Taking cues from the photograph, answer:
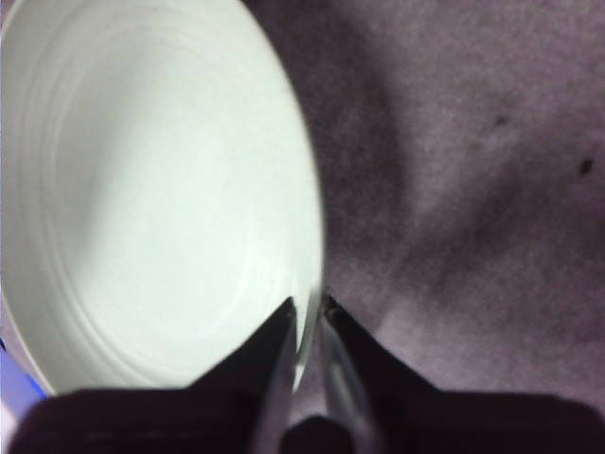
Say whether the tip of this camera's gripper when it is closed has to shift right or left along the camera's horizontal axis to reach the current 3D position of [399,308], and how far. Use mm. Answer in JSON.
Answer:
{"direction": "right", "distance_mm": 30}

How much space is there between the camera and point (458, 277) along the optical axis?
0.13 m

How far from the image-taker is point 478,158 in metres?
0.12

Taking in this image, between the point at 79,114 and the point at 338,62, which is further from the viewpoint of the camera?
the point at 79,114

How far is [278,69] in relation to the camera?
0.14m

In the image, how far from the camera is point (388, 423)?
0.07 m

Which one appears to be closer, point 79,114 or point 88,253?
point 79,114

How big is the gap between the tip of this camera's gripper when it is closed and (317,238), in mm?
23

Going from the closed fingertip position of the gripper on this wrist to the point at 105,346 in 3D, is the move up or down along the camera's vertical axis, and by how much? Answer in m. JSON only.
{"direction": "down", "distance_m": 0.035}

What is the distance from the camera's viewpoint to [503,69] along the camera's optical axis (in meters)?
0.12

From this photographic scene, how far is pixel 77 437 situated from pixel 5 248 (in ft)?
0.68

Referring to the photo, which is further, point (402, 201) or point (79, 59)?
point (79, 59)

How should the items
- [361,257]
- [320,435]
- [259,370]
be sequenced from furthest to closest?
1. [361,257]
2. [320,435]
3. [259,370]

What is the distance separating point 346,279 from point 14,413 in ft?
0.94

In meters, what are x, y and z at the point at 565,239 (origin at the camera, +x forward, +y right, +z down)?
(0.115, 0.069, 0.004)

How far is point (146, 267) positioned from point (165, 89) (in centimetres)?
8.0

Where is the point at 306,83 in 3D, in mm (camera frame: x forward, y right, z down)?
(143, -1, -48)

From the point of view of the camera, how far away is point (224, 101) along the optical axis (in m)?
0.15

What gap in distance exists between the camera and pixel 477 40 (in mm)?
118

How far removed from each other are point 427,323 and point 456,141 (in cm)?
5.8

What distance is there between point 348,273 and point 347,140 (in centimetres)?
4.5

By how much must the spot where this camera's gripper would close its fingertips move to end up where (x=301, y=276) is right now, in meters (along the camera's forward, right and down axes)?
(0.013, -0.003, -0.008)

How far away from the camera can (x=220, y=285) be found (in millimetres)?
173

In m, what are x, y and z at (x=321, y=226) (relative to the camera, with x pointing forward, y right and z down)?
(0.143, 0.004, 0.000)

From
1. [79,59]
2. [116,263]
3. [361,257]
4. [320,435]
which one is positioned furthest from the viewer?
[116,263]

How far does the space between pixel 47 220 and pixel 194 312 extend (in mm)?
98

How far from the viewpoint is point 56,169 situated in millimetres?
209
